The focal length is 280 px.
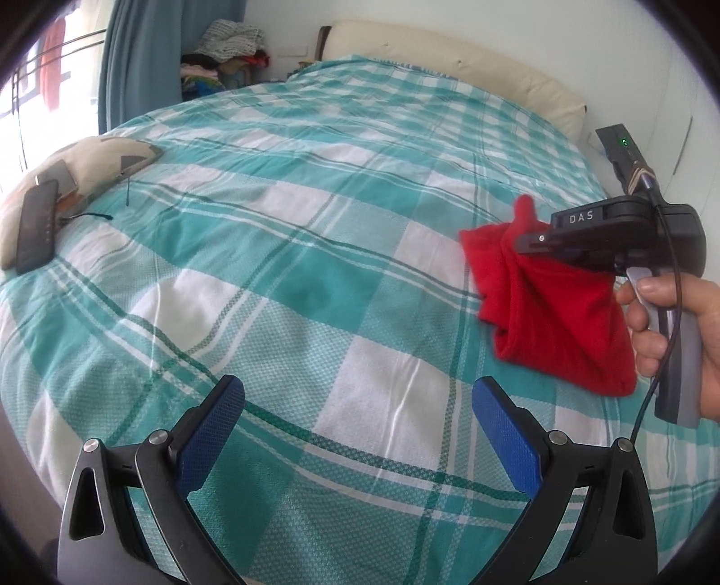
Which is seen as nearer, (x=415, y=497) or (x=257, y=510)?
(x=257, y=510)

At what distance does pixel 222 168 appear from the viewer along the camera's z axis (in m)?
0.338

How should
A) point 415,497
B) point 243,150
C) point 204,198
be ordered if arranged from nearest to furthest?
point 415,497 → point 204,198 → point 243,150

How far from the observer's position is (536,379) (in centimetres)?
18.7

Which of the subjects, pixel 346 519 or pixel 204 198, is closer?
pixel 346 519

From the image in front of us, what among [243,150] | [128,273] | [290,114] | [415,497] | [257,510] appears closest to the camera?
[257,510]

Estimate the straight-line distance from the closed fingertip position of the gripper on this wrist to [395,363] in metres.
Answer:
0.057

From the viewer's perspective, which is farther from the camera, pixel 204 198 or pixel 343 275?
pixel 204 198

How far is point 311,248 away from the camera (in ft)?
0.811

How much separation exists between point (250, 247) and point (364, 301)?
115 mm

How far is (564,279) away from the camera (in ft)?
0.687

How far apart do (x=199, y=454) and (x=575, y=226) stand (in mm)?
238

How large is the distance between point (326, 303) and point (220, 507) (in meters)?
0.154

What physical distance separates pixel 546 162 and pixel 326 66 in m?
1.256

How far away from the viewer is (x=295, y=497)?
106mm

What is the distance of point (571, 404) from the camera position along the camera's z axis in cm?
17.1

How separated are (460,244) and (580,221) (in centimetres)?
16.1

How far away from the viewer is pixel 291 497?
10.5cm

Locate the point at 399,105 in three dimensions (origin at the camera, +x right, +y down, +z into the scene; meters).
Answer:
(0.172, -0.765, 0.902)

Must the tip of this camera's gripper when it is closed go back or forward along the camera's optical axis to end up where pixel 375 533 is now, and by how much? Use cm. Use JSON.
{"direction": "back", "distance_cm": 2.7}

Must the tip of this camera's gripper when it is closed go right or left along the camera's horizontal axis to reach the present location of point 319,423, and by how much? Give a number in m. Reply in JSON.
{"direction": "left", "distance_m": 0.021}

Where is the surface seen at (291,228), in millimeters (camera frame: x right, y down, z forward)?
(-64, -70, 264)

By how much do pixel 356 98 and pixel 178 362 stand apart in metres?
1.112

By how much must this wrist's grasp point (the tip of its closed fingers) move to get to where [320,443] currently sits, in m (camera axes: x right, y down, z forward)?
(-0.020, 0.045, 0.008)

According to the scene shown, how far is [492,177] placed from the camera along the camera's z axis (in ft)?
1.540

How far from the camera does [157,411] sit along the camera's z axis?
0.114 metres

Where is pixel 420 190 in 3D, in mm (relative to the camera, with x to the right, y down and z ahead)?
(85, -146, 347)
